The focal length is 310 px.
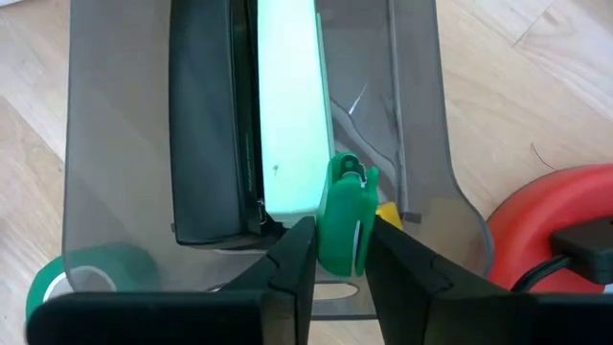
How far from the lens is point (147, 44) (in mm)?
201

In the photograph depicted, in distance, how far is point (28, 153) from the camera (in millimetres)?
201

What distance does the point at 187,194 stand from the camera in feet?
0.407

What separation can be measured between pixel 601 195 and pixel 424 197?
0.078m

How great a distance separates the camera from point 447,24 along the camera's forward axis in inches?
7.18

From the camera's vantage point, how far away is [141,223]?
0.189 m

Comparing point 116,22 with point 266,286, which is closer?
point 266,286

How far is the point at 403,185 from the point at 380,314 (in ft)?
0.332

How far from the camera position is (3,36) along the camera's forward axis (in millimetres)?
211

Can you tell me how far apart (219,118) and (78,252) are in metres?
0.122

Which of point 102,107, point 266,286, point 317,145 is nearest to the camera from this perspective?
point 266,286

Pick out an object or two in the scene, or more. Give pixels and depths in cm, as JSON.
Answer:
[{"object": "small green staple remover", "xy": [342, 213], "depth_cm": 9.2}]

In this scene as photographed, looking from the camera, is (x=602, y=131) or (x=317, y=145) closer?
(x=317, y=145)

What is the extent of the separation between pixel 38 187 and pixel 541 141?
1.009 ft

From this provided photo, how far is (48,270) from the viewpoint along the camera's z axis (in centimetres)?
16.5

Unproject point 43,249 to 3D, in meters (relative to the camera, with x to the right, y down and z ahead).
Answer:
(-0.167, 0.047, 0.193)

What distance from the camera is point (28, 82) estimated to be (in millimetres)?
206

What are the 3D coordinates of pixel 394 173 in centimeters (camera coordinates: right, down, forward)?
(4.9, 0.0, 17.6)
